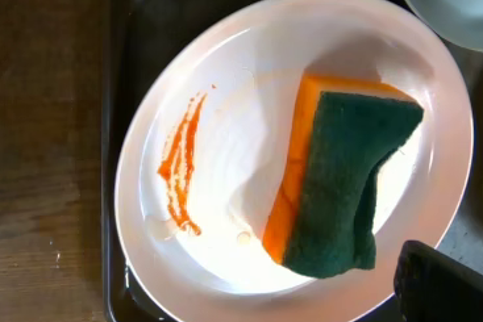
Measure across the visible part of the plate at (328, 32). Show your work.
True size ≈ 18.6 cm
Edge pixels: (162, 307), (422, 24)
Apparent size = √((422 − 162)² + (307 − 24)²) = 384 px
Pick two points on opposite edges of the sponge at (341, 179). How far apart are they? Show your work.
True size ≈ 9.8 cm
Edge pixels: (317, 278), (365, 81)
Apparent size = √((365 − 317)² + (278 − 81)²) = 203 px
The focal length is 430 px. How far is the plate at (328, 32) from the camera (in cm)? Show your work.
Distance = focal length × true size / apparent size = 430 × 18.6 / 384 = 20.8 cm
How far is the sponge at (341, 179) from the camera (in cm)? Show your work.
Distance = focal length × true size / apparent size = 430 × 9.8 / 203 = 20.8 cm
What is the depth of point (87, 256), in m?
0.217
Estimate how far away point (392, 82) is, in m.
0.219
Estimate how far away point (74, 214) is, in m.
0.210
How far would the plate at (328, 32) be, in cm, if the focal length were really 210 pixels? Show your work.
Distance = focal length × true size / apparent size = 210 × 18.6 / 384 = 10.2 cm
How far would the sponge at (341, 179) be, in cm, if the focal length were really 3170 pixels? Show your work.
Distance = focal length × true size / apparent size = 3170 × 9.8 / 203 = 153.0 cm
